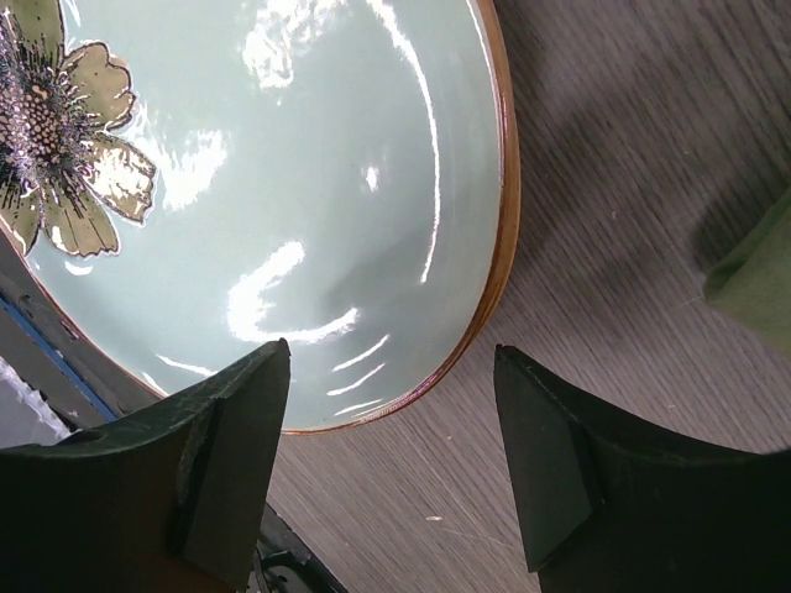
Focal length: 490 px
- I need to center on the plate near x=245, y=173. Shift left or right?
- I'm going with left.
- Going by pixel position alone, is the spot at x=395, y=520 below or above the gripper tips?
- In the camera image, the spot at x=395, y=520 is below the gripper tips.
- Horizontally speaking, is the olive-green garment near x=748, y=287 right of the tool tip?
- yes
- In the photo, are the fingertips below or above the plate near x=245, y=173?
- The fingertips appear below the plate near x=245, y=173 in the photo.
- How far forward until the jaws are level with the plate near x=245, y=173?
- Still 2.0 inches.
